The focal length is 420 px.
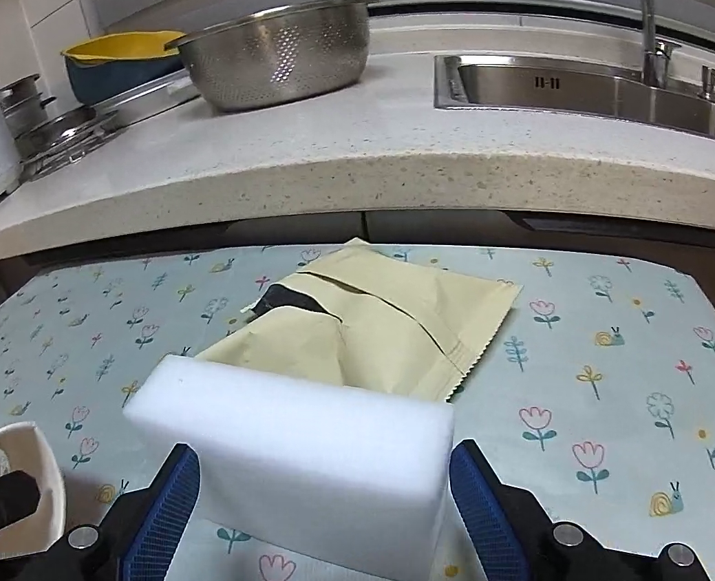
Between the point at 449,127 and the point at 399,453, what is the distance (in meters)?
0.27

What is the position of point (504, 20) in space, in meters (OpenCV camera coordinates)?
(0.281, -0.511, 0.652)

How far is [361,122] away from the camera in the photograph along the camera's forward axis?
33.8 centimetres

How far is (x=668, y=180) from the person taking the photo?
0.23 m

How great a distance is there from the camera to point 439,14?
2.210ft

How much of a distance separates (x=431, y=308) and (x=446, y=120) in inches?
7.60

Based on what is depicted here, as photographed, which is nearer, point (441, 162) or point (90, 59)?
point (441, 162)

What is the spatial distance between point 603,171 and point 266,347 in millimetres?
235

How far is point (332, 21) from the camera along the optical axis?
1.333 feet

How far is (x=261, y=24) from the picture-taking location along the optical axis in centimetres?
38.0

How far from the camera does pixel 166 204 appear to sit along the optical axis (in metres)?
0.32

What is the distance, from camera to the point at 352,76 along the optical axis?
477mm

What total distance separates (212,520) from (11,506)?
0.09 meters

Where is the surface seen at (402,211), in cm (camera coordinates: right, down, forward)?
(3.2, -5.6, 29.8)

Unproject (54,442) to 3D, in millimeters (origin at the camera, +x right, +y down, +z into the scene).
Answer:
(-183, 87, 199)

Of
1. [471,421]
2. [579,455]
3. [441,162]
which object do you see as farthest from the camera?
[441,162]

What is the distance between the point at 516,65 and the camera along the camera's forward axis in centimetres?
62.5

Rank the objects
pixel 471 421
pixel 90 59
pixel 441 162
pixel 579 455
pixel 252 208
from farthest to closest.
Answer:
pixel 90 59 → pixel 252 208 → pixel 441 162 → pixel 471 421 → pixel 579 455

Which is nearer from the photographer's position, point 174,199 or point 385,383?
point 385,383

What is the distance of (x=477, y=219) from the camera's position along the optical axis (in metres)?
0.28

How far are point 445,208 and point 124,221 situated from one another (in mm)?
266

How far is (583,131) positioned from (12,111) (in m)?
0.94

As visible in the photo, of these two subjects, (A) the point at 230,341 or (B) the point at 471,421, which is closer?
(B) the point at 471,421
